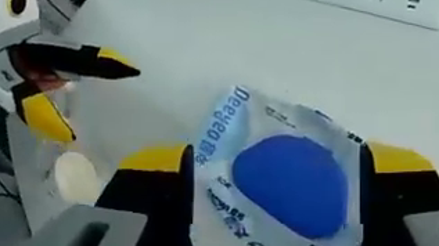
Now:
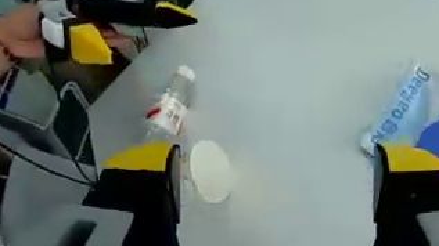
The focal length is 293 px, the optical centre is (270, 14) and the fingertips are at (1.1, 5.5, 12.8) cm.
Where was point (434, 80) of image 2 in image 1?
[253, 101]
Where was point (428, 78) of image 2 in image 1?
[248, 97]
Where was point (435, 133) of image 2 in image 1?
[248, 159]
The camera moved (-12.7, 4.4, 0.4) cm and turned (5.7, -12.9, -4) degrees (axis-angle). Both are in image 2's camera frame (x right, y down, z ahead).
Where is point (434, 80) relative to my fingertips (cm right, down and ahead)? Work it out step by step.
Same point in image 1: (253, 101)
Lens distortion: too large to triangulate
Estimated depth ≈ 25.6 cm
Right of the camera ≈ 16.4 cm
Down from the camera ≈ 6.7 cm
Offset = (right, down, depth) − fingertips = (16.4, 6.7, 25.6) − (1.1, 5.5, 12.8) = (15.3, 1.2, 12.8) cm
Between the fingers? no
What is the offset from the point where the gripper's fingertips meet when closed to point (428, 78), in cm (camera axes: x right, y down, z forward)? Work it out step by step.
Same point in image 1: (248, 97)
Lens distortion: too large to triangulate
Estimated depth ≈ 26.0 cm
Right of the camera ≈ 15.9 cm
Down from the camera ≈ 6.4 cm
Offset = (right, down, depth) − fingertips = (15.9, 6.4, 26.0) − (1.1, 5.5, 12.8) = (14.8, 0.9, 13.2) cm
Between the fingers? no
